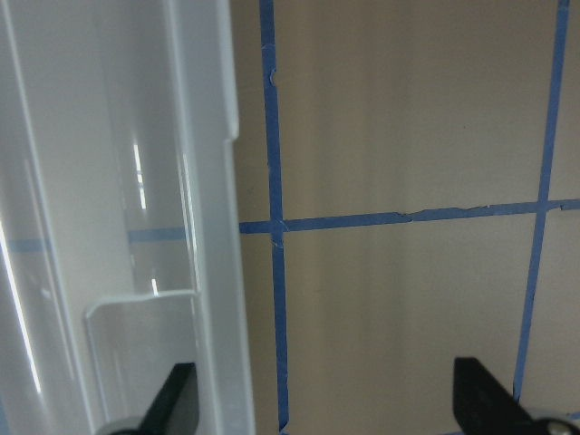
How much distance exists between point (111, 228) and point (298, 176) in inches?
5.88

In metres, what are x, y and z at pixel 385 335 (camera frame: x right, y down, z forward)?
(0.086, 0.108, 0.386)

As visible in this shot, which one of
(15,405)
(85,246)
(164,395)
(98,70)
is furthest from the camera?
(15,405)

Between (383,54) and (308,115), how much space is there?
0.237 feet

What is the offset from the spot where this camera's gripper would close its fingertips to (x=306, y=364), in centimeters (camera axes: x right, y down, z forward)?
(0.2, 7.5, 22.0)

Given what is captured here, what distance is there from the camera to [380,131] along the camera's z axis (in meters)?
0.333

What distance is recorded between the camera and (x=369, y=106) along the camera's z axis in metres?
0.326

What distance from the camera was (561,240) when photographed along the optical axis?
38.8 cm

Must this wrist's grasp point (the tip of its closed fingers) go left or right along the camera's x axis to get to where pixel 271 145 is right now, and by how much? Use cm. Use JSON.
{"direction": "left", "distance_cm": 2.7}

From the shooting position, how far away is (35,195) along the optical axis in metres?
0.306

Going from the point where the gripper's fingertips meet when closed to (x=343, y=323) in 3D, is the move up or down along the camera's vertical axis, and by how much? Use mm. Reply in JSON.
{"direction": "down", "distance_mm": 37}

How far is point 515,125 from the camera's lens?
1.147 ft

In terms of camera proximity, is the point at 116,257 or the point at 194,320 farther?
the point at 194,320

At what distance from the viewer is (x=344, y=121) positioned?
1.072 ft

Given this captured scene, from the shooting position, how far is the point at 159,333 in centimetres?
35.0

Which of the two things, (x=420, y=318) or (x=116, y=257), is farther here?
(x=420, y=318)

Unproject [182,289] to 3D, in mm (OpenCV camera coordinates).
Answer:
(-89, 59, 343)

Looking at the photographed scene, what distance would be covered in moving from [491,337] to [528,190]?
14.4cm

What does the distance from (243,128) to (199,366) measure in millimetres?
205

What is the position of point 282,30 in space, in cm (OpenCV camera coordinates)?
(-0.7, -13.4, 30.2)

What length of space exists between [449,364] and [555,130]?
0.763 feet

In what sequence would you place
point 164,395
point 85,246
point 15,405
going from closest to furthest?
point 164,395 < point 85,246 < point 15,405

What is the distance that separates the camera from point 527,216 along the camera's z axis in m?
0.375

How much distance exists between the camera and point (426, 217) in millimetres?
360

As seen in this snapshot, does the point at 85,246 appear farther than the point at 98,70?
Yes

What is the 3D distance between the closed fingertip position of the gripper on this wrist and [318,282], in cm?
20.0

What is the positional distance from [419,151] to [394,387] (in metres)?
0.224
